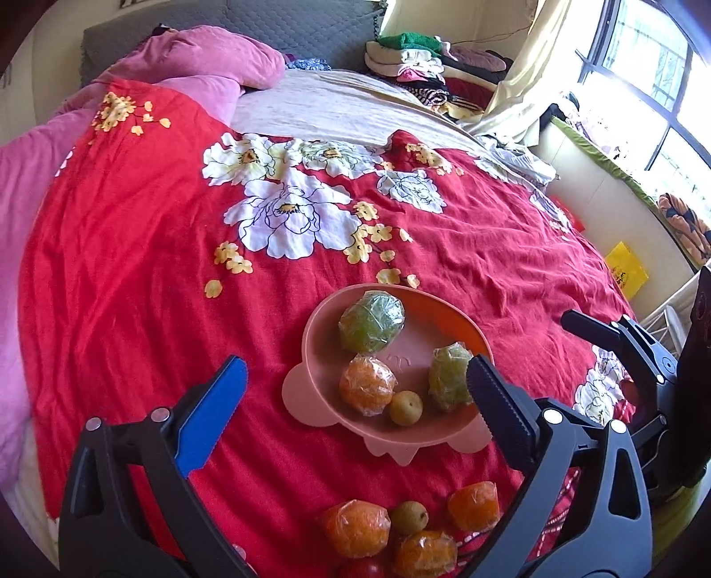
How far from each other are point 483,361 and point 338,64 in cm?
203.6

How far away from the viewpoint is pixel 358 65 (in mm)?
1469

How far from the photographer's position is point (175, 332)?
181 millimetres

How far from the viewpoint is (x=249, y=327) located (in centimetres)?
19.7

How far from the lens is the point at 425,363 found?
21.9cm

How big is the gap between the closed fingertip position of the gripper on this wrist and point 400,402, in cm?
7.5

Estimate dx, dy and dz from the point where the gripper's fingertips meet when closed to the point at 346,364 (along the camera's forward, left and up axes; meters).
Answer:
(0.070, 0.006, -0.025)

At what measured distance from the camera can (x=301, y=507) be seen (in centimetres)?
13.2

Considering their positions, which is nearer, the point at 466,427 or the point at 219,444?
the point at 219,444

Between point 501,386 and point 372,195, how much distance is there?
0.309 metres

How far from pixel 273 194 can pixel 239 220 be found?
69 mm

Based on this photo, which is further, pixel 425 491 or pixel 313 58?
pixel 313 58

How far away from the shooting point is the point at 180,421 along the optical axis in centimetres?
6.3

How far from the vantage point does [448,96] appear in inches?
52.31

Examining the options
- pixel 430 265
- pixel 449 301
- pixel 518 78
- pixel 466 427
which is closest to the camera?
pixel 466 427

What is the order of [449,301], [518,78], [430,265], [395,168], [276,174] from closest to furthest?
[449,301], [430,265], [276,174], [395,168], [518,78]

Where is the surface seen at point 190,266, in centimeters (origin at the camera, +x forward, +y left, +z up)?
(22.1, 15.2, 1.6)

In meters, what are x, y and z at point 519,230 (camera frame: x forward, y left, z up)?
(0.385, -0.270, 0.089)

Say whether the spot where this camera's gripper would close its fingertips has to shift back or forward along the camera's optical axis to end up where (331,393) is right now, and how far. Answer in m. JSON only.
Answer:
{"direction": "forward", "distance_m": 0.051}

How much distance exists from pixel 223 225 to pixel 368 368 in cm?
20.6

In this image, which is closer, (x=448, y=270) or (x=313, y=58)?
(x=448, y=270)

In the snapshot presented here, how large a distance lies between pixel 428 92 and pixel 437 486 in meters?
1.685

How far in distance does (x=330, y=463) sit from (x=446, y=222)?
0.303m

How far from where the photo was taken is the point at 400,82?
1.266 metres

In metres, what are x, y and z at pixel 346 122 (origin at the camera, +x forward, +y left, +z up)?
(0.602, 0.022, 0.408)

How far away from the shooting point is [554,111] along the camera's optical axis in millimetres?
1217

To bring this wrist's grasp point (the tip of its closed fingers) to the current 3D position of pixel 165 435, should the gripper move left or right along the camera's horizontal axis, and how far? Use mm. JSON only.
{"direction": "left", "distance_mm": 55}
